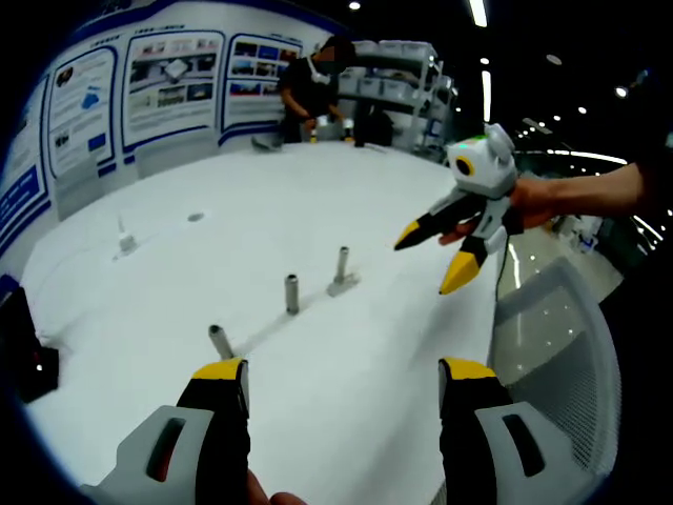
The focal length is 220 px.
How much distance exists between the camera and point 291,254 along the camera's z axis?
1.202ft

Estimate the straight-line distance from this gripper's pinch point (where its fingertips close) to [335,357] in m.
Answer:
0.127

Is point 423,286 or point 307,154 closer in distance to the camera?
point 423,286

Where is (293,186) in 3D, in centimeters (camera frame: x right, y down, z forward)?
(-13.3, -20.5, 61.4)

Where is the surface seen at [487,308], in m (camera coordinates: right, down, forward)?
(0.254, 0.088, 0.319)

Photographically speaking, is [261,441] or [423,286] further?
[423,286]

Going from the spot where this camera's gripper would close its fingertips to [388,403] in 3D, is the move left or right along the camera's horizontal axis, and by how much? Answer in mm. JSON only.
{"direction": "right", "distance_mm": 46}

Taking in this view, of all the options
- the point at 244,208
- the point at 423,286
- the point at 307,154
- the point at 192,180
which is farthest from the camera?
the point at 307,154

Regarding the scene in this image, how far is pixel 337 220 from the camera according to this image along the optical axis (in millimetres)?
480

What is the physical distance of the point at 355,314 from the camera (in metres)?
0.285

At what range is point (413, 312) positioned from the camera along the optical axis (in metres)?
0.298

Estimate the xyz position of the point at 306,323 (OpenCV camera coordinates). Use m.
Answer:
(-0.041, 0.080, 0.262)

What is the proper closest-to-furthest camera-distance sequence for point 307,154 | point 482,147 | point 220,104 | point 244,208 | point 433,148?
point 482,147, point 244,208, point 307,154, point 220,104, point 433,148

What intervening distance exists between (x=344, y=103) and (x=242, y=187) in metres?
3.172

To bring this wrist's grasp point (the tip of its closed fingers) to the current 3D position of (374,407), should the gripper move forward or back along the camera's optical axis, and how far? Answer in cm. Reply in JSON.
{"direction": "forward", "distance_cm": 7.1}

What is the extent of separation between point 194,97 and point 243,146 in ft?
2.771

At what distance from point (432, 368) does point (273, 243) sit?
0.317 meters

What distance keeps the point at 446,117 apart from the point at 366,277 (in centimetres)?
339.2

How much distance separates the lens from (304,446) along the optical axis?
0.147 metres

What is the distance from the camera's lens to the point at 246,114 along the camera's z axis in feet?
6.023

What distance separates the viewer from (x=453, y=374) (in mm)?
84

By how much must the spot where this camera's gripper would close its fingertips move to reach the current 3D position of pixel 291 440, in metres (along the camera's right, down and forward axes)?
(-0.047, 0.107, 0.034)

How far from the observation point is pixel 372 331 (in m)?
0.265

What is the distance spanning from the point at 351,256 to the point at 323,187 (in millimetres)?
331

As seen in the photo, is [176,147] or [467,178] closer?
[467,178]

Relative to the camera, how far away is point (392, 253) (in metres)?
0.411

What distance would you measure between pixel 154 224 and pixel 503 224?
623 millimetres
